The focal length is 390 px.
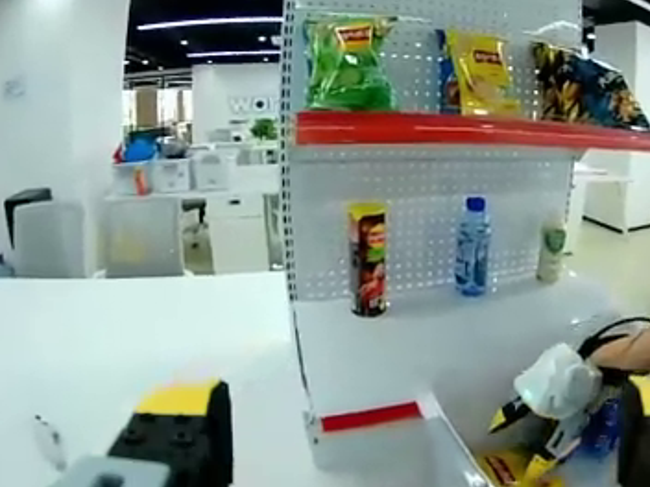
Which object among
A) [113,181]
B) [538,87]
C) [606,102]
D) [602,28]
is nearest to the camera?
[606,102]

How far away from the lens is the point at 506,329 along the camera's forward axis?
0.649 meters

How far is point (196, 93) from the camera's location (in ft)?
18.803

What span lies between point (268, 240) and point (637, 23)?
4.423 metres

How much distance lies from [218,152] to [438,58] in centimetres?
215.0

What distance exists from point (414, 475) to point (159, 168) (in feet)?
8.313

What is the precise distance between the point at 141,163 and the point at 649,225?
17.691ft

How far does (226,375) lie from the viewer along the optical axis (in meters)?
0.824

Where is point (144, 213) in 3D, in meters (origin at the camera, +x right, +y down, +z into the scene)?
(-0.906, -0.122, 1.783)

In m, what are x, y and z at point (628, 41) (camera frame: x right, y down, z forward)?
(3.235, -2.225, 2.856)

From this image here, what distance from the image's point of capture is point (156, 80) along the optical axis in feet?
18.297

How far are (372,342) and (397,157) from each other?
1.204ft

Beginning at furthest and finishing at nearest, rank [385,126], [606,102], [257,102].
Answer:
[257,102]
[606,102]
[385,126]

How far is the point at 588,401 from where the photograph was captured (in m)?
0.317

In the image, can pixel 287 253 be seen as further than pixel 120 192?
No

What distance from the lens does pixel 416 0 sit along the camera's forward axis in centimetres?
65.5

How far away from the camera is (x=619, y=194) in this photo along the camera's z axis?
3.389 meters

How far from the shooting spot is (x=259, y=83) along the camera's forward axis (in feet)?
19.269

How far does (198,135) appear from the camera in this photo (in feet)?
19.558

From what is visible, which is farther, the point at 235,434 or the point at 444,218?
the point at 444,218

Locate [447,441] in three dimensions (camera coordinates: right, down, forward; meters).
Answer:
(0.114, 0.211, 0.354)

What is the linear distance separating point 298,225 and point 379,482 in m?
0.500

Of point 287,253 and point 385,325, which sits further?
point 287,253
